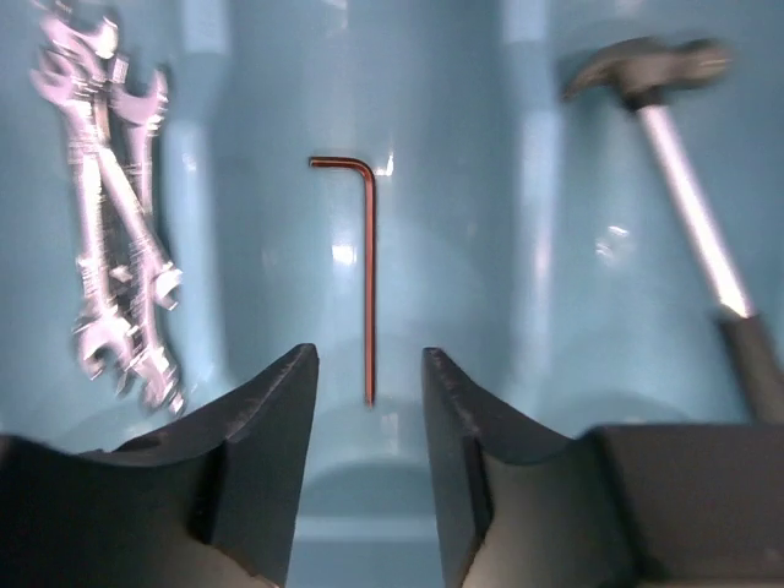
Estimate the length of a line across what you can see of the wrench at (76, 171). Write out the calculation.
Actual size ≈ 13.8 cm
Edges: (56, 54), (106, 348)
Size in pixels = √((106 - 56)² + (348 - 54)²) = 298 px
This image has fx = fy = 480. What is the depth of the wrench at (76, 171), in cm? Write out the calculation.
Distance = focal length × actual size / size in pixels = 480 × 13.8 / 298 = 22.2 cm
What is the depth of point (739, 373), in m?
0.172
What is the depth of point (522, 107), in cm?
20.9
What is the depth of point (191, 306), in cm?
23.6
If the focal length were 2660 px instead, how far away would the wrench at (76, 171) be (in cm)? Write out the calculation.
Distance = focal length × actual size / size in pixels = 2660 × 13.8 / 298 = 123.2 cm
